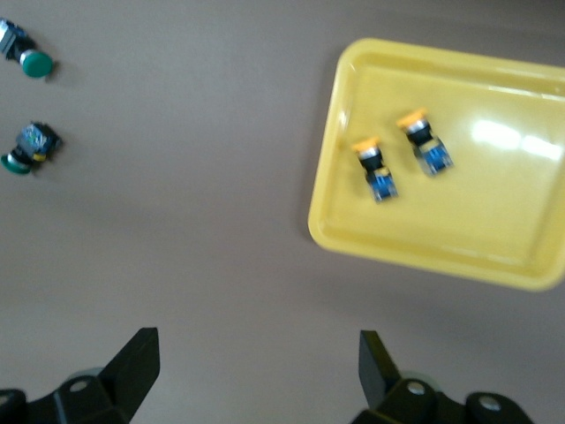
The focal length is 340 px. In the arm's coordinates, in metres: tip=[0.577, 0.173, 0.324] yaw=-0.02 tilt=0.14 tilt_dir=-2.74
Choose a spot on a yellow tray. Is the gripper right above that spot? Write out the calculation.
Yellow tray: pixel (485, 220)
Spot straight below the gripper: (303, 215)
Error right in the picture ≈ 0.243 m
Error up in the picture ≈ -0.004 m
Picture right, in the arm's axes = (cos(yaw), sin(yaw)) = (cos(-0.02), sin(-0.02)) = (1.000, -0.020)
Picture up, in the arm's axes = (-sin(yaw), cos(yaw)) = (0.020, 1.000)
Move = error right * picture right + error up * picture up = 0.243 * (1.000, -0.020) + (-0.004) * (0.020, 1.000) = (0.243, -0.009) m
New position = tip + move = (0.577, 0.173) + (0.243, -0.009) = (0.820, 0.164) m
Length of the move = sqrt(0.243^2 + (-0.009)^2) = 0.243 m
Lined up (within 0.02 m)? 0.243 >= 0.02, so no
